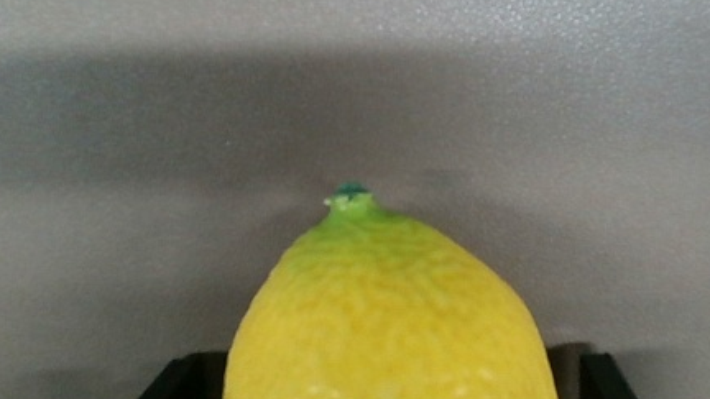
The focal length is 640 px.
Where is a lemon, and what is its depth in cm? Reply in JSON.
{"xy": [390, 394], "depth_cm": 9.3}
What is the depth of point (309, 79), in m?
0.139
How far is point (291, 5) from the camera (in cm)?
13.7
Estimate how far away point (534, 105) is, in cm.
14.2
